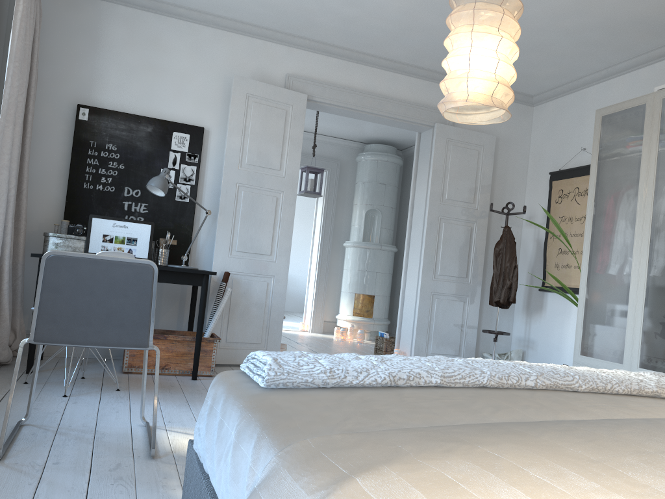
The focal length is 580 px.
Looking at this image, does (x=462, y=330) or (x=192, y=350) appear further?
(x=462, y=330)

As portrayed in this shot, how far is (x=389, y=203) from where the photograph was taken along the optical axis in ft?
26.4

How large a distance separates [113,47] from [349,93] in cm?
198

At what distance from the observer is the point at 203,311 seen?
401 centimetres

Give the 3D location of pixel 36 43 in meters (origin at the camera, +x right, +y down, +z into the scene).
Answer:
(-2.07, -1.51, 4.02)

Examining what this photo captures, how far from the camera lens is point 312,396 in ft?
4.10

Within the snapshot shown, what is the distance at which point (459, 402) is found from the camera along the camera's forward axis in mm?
1274

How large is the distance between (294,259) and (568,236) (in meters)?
7.71

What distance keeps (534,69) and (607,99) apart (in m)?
0.67

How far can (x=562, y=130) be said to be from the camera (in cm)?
544

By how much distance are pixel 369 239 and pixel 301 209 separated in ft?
14.8

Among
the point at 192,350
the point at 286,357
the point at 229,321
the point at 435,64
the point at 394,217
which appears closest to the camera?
the point at 286,357

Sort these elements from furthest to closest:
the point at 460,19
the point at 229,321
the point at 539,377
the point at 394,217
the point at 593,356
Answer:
1. the point at 394,217
2. the point at 593,356
3. the point at 229,321
4. the point at 460,19
5. the point at 539,377

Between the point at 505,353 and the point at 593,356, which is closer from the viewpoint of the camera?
the point at 505,353

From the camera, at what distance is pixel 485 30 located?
244 cm

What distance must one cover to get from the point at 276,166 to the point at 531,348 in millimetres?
2957

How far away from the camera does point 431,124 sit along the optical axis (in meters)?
5.42

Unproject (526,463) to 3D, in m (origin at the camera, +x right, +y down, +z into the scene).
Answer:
(0.26, 0.27, 0.76)

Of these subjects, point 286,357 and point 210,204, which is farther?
point 210,204

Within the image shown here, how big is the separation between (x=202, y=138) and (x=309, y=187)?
77.7 inches

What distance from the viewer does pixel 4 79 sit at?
4221 mm

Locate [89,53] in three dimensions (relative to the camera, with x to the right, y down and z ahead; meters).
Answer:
(-1.87, -1.58, 4.42)

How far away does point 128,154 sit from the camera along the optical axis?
14.7 ft
